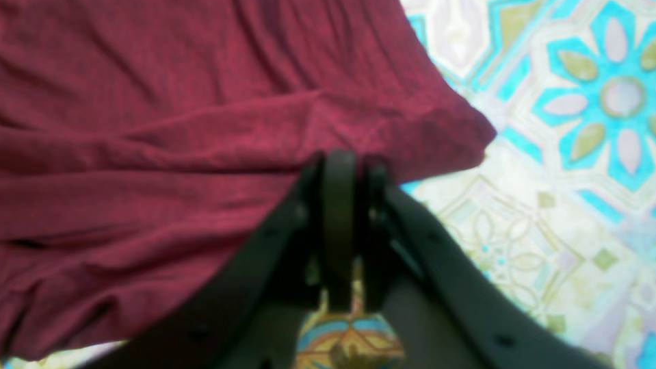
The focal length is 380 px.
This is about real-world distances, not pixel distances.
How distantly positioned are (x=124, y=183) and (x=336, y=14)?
12.5 centimetres

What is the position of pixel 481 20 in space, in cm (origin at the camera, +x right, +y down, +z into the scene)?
(6.8, -7.2, 16.5)

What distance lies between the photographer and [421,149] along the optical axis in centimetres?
15.4

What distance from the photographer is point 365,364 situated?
0.564ft

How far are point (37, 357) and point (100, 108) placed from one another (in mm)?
127

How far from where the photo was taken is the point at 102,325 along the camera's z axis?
181 millimetres

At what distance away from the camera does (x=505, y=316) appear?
5.9 centimetres

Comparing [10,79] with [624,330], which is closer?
[624,330]

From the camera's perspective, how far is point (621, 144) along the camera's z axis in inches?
5.84

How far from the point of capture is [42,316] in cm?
18.4

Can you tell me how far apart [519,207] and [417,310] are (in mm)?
104

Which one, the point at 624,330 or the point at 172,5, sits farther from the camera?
the point at 172,5

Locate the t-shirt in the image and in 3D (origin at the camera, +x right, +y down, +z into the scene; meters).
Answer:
(117, 110), at (-0.102, -0.036, 0.190)

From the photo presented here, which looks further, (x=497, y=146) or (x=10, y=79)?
(x=10, y=79)

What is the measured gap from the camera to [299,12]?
18.2 cm

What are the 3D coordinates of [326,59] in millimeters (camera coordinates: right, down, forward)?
(0, -57, 175)

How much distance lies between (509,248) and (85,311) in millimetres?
196

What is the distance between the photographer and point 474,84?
0.165m
